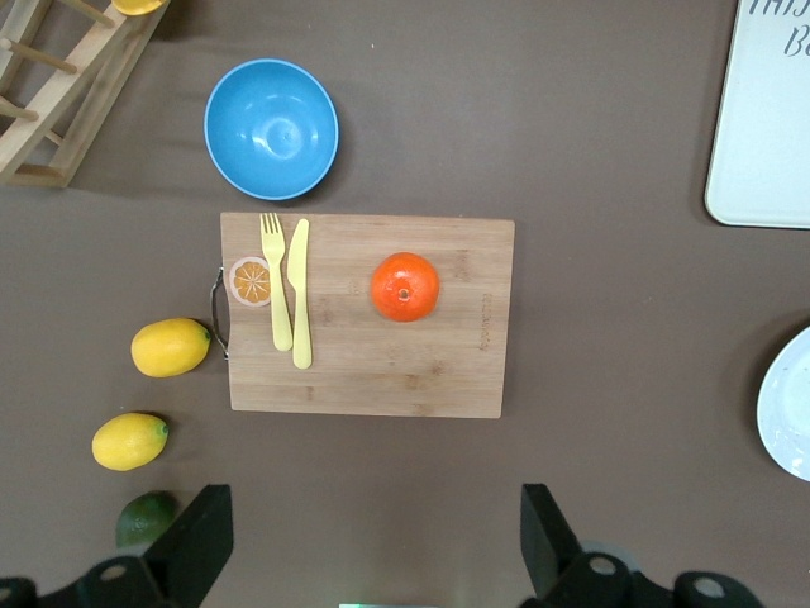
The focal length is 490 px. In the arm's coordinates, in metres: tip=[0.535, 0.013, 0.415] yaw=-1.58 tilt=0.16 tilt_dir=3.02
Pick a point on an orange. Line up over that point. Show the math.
Orange: at (406, 281)
Where the gripper would land: (405, 285)
Offset right in the picture ≈ 0.002 m
Offset up in the picture ≈ 0.004 m
Picture right, in the arm's axes = (cos(yaw), sin(yaw)) = (cos(-1.58), sin(-1.58)) = (-0.009, -1.000)
Picture up, in the arm's axes = (-sin(yaw), cos(yaw)) = (1.000, -0.009)
Move = offset right * picture right + offset up * picture up = 0.002 * (-0.009, -1.000) + 0.004 * (1.000, -0.009) = (0.004, -0.002) m
Goal = tip + move = (0.535, 0.013) + (0.004, -0.002) = (0.539, 0.011) m
Distance to move = sqrt(0.004^2 + (-0.002)^2) = 0.004 m
Already lined up (within 0.02 m)? 0.004 < 0.02, so yes
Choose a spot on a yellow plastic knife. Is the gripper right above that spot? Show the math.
Yellow plastic knife: at (296, 262)
Where the gripper would land: (405, 285)
Offset right in the picture ≈ -0.123 m
Offset up in the picture ≈ 0.017 m
Picture right, in the arm's axes = (cos(yaw), sin(yaw)) = (cos(-1.58), sin(-1.58)) = (-0.009, -1.000)
Picture up, in the arm's axes = (-sin(yaw), cos(yaw)) = (1.000, -0.009)
Move = offset right * picture right + offset up * picture up = -0.123 * (-0.009, -1.000) + 0.017 * (1.000, -0.009) = (0.018, 0.123) m
Goal = tip + move = (0.535, 0.013) + (0.018, 0.123) = (0.553, 0.136) m
Distance to move = sqrt(0.018^2 + 0.123^2) = 0.124 m
Lined up (within 0.02 m)? 0.124 >= 0.02, so no
